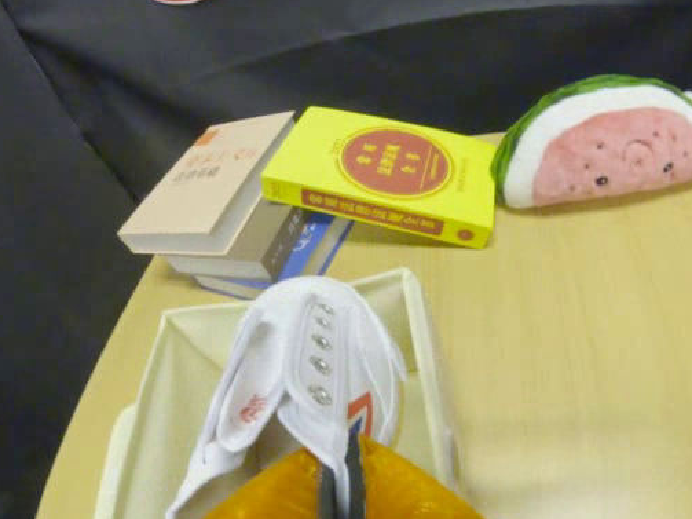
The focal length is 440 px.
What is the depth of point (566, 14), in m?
0.566
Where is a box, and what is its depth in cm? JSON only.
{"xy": [157, 426], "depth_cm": 25.6}
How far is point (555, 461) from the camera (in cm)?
27.7
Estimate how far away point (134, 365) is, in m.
0.485
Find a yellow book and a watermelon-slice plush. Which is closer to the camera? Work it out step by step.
Yellow book: pixel (395, 174), depth ≈ 48.5 cm
Watermelon-slice plush: pixel (615, 136), depth ≈ 40.6 cm
Depths: 40.6 < 48.5
Closer to the camera: watermelon-slice plush
